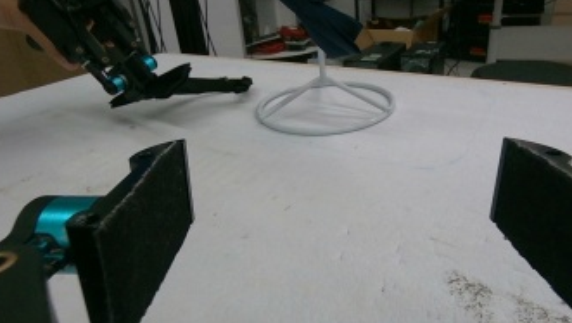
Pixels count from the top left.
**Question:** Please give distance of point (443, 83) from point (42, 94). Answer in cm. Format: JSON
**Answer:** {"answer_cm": 53.6}

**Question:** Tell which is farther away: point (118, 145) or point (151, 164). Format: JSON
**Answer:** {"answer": "point (118, 145)"}

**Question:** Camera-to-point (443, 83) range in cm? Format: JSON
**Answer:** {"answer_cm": 39.5}

